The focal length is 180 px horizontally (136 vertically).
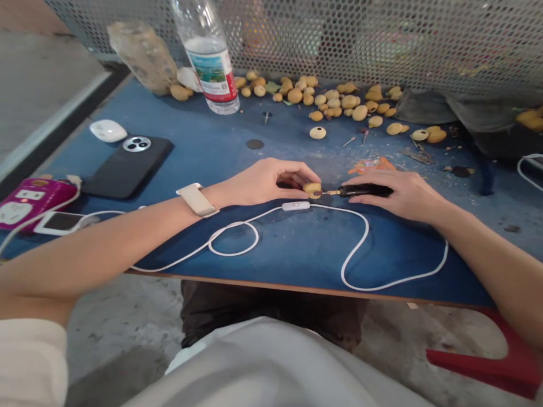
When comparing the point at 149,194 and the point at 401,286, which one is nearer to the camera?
the point at 401,286

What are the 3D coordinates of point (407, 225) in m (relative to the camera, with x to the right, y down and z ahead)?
(0.221, 0.048, 0.279)

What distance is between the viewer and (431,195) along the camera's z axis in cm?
22.2

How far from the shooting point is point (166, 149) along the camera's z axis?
0.340 meters

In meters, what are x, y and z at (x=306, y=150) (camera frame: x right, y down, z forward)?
(0.068, -0.136, 0.346)

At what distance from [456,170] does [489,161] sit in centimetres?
6.5

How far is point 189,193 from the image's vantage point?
232mm

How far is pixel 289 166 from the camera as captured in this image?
24.5 cm

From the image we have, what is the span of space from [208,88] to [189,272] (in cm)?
40.3

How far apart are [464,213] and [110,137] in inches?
22.46

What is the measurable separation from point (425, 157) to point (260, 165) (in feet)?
1.107

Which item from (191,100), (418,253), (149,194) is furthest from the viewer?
(191,100)

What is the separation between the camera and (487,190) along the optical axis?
300 millimetres

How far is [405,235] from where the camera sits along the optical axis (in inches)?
10.69

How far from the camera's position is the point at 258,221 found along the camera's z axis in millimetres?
281

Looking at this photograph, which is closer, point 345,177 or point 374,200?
point 374,200

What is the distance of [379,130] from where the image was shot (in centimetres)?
37.2

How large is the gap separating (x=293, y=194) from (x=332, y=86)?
40.1 centimetres

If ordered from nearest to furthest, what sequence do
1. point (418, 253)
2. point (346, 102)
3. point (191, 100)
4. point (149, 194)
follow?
point (418, 253) → point (149, 194) → point (346, 102) → point (191, 100)

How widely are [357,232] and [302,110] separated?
360 millimetres

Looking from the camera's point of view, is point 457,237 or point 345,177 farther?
point 345,177

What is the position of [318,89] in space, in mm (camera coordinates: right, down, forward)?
(112, -360, 428)

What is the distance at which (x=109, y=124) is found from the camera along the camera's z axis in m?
0.343
